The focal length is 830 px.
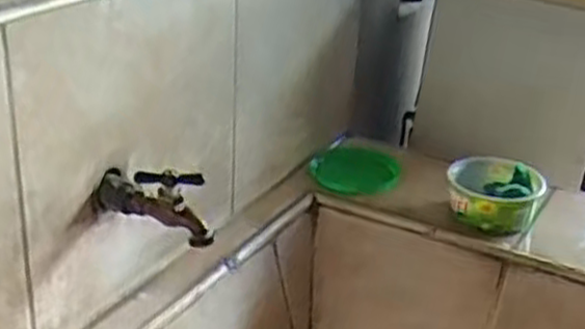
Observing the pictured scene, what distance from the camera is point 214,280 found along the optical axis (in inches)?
34.39

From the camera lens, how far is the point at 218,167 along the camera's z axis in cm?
92.2

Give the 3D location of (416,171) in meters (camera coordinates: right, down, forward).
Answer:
(0.170, 0.010, 1.132)

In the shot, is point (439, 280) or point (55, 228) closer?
point (55, 228)

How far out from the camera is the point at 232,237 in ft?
3.111

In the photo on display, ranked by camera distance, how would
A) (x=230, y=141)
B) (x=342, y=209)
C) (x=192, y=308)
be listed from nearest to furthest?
1. (x=192, y=308)
2. (x=230, y=141)
3. (x=342, y=209)

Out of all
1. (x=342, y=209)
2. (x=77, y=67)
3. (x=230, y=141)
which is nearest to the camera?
(x=77, y=67)

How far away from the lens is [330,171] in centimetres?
110.7

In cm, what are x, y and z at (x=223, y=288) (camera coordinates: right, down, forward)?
(-7.3, 13.1, 88.6)

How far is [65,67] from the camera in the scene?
675mm

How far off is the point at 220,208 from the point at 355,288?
0.207 meters

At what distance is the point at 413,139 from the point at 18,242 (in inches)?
29.49

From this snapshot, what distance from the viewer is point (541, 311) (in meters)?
0.894

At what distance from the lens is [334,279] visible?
40.60 inches

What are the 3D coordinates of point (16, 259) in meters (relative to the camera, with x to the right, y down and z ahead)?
(-0.223, 0.077, 0.682)

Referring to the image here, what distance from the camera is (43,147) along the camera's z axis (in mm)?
672

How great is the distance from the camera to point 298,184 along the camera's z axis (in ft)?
3.540

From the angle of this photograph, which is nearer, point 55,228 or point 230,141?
point 55,228

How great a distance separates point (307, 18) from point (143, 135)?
292mm

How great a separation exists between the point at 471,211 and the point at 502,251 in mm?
59

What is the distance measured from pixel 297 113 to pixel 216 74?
0.231 meters

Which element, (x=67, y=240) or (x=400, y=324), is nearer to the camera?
(x=67, y=240)

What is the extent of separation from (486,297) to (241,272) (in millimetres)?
289
